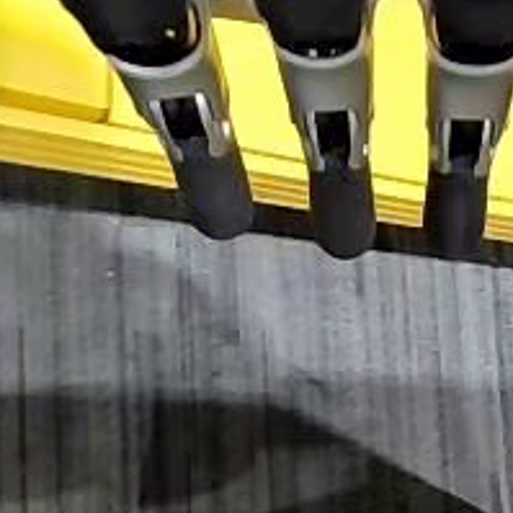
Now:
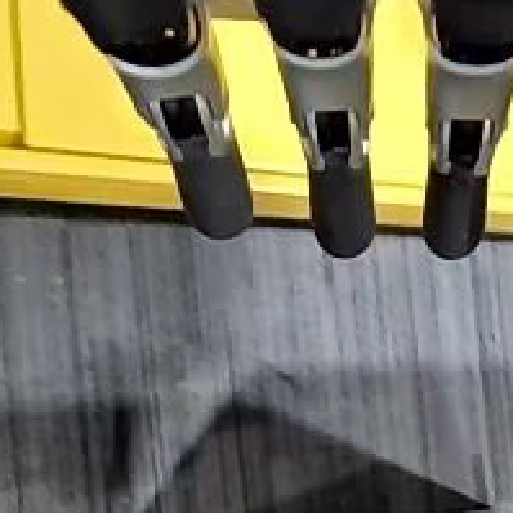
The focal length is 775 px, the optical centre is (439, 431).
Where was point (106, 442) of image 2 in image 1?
[144, 431]
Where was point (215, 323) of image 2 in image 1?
[252, 326]
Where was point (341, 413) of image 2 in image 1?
[366, 422]
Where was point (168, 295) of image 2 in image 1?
[211, 296]
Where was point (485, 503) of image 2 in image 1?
out of view
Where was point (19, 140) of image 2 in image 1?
[110, 117]
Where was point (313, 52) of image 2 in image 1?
on the gripper
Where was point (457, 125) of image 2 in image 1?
on the gripper
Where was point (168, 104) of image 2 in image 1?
on the gripper
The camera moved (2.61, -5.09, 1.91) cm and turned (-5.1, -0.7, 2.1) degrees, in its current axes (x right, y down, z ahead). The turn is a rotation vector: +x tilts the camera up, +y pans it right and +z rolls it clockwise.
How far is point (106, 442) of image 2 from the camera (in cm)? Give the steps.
In image 1: (144, 431)
Lens distortion: small
Corrected for the turn = (144, 431) rotated by (5.1, 0.7, -2.1) degrees = (153, 373)
Parallax in y = 373 - 442 = -69 px
Pixels from centre = 373 - 431 = -58 px
Depth = (focal length * move down - pixels from centre * move ahead) / parallax = (775 * (-5.09) - (-58) * 1.91) / (-69) = (-3944.75 - (-110.78)) / (-69) = -3833.97 / (-69) = 55.6 cm
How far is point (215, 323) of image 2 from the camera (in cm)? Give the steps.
In image 1: (252, 326)
Lens distortion: small
Corrected for the turn = (252, 326) rotated by (5.1, 0.7, -2.1) degrees = (254, 262)
Parallax in y = 262 - 323 = -61 px
Pixels from centre = 262 - 431 = -169 px
Depth = (focal length * move down - pixels from centre * move ahead) / parallax = (775 * (-5.09) - (-169) * 1.91) / (-61) = (-3944.75 - (-322.79)) / (-61) = -3621.96 / (-61) = 59.4 cm
